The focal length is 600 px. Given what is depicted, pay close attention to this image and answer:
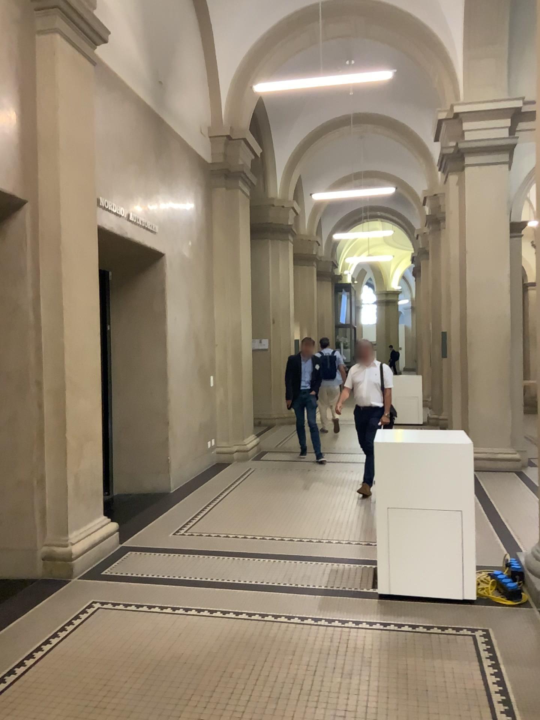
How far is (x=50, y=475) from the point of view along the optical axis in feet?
14.2

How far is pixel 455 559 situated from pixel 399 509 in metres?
0.45

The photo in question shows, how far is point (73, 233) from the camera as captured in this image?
4.45 metres

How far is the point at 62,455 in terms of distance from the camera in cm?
437

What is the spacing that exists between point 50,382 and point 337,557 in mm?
2478

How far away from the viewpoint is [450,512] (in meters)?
3.74

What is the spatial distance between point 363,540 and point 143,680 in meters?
2.37

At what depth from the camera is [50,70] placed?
436 centimetres

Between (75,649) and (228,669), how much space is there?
85 centimetres

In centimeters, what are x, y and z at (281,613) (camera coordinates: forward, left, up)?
(362, -7, -157)

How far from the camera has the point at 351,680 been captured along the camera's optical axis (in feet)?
9.51

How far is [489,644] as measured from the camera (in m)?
3.18

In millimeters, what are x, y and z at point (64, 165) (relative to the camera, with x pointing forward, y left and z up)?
(4391, 1490, 1359)

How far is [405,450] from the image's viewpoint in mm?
3832

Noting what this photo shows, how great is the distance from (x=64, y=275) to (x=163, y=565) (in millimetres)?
2238

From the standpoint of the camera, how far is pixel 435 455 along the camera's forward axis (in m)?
3.76

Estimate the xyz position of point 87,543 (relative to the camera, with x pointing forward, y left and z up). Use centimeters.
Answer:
(466, 141, -148)
